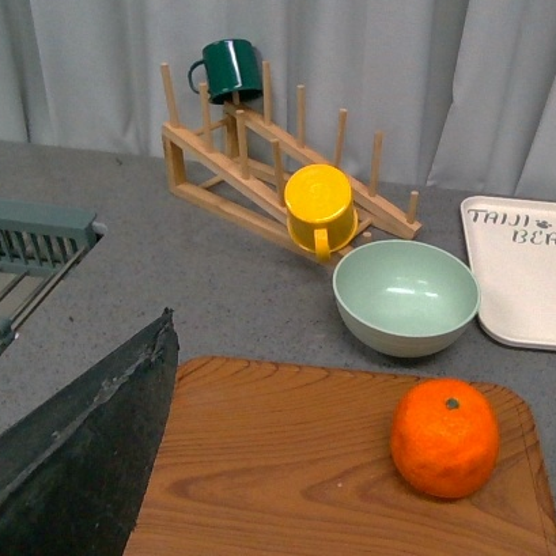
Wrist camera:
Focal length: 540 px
### How far to the left or right of where the gripper is pointing is the wooden board at pixel (275, 461)? Reply in plain English.
6.3 cm to the left.

### Distance of the wooden board at pixel (275, 461) from the lens? Reply in plain English.
I'd estimate 39.2 cm.

### To line the tool tip up with the wooden board at pixel (275, 461), do you move up or down in the image? Reply in plain English.
I'd say down.

